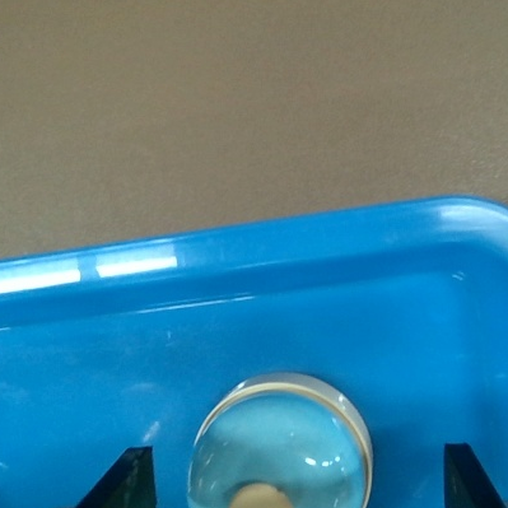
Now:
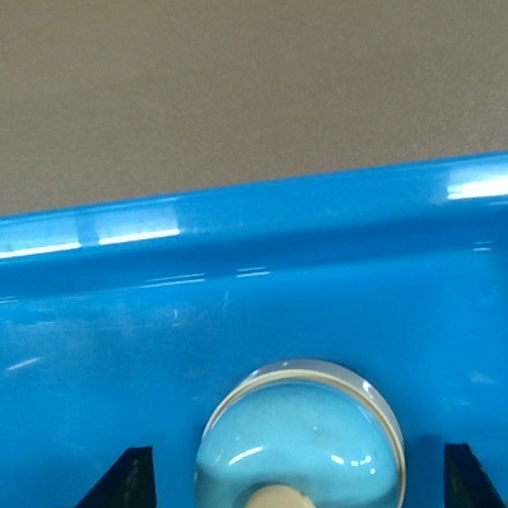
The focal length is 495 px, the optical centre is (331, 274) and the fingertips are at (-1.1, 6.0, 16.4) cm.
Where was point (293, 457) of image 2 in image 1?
[272, 460]
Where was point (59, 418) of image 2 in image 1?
[67, 428]
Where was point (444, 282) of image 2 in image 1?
[404, 303]
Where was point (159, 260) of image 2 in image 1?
[153, 290]
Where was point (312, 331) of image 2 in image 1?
[291, 347]
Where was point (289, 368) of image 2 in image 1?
[270, 381]
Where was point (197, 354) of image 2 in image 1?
[190, 369]
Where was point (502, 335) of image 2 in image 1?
[454, 346]
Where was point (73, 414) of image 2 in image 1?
[79, 424]
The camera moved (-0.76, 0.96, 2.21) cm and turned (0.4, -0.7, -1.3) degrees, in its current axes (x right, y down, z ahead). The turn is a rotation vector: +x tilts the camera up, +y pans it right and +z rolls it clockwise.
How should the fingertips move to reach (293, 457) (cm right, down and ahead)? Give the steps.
Same point in image 1: (272, 460)
Lens distortion: small
Without the rotation = (272, 460) rotated by (-0.4, 0.7, 1.3) degrees = (274, 462)
Disparity in x = 274 - 293 = -19 px
Pixels from centre = 274 - 331 = -57 px
Depth = (focal length · move right - pixels from centre · move ahead) / disparity = (495 · (-0.76) - (-57) · 2.21) / (-19) = (-376.2 - (-125.97)) / (-19) = -250.23 / (-19) = 13.2 cm
Right of the camera = (x - centre x) · depth / focal length = (293 - 331) · 13.2 / 495 = -1.0 cm
Down from the camera = (y - centre y) · depth / focal length = (457 - 274) · 13.2 / 495 = 4.9 cm
From the fingertips = (right, down, depth) - fingertips = (-1.0, 4.9, 13.2) - (-1.1, 6.0, 16.4) = (0.1, -1.1, -3.2) cm
Between the fingers? maybe
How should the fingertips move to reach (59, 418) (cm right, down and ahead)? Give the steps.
Same point in image 1: (67, 428)
Lens distortion: small
Without the rotation = (67, 428) rotated by (-0.4, 0.7, 1.3) degrees = (71, 425)
Disparity in x = 71 - 59 = 12 px
Pixels from centre = 71 - 331 = -260 px
Depth = (focal length · move right - pixels from centre · move ahead) / disparity = (495 · (-0.76) - (-260) · 2.21) / 12 = (-376.2 - (-574.6)) / 12 = 198.4 / 12 = 16.5 cm
Right of the camera ≈ -9.2 cm
Down from the camera ≈ 4.9 cm
From the fingertips = (right, down, depth) - fingertips = (-9.2, 4.9, 16.5) - (-1.1, 6.0, 16.4) = (-8.1, -1.1, 0.1) cm
Between the fingers? no
